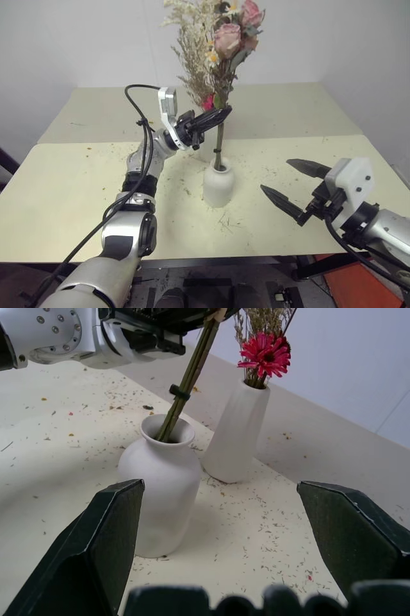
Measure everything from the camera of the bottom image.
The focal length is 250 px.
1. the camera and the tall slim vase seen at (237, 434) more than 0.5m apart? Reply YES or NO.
NO.
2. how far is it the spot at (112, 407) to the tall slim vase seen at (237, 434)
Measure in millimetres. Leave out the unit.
266
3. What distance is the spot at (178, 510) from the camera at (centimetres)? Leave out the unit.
22.7
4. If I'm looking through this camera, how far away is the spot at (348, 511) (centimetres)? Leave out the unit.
7.2
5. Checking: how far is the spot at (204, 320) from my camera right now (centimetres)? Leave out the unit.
18.7
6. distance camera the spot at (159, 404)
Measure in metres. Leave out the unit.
0.529
